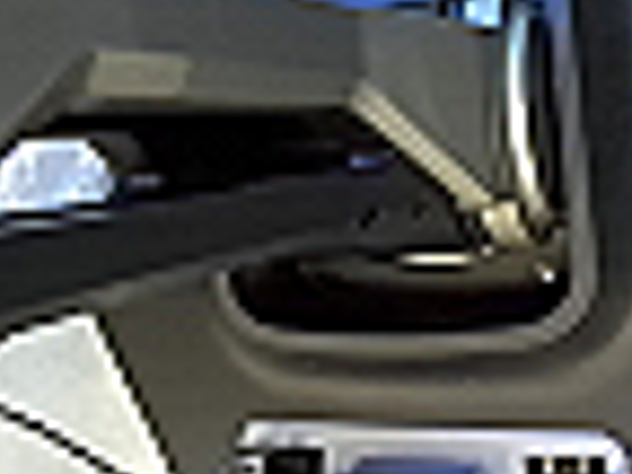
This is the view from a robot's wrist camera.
**What's the distance to the surface at (539, 232) from the camera position?**
approx. 33.1 centimeters

**What's the distance to the surface at (144, 346) from the camera position?**
approx. 51.9 centimeters

**What's the distance to the surface at (355, 171) from the camera position?**
approx. 27.5 centimeters

**What's the distance to the surface at (443, 83) from the camera position?**
approx. 28.1 centimeters

**What's the distance to the surface at (610, 443) from the camera position?**
approx. 35.8 centimeters

**What's the distance to the surface at (504, 469) from the camera position?**
approx. 38.5 centimeters

**how far is the surface at (504, 469) from the surface at (610, 443) in real life**
approx. 5.4 centimeters

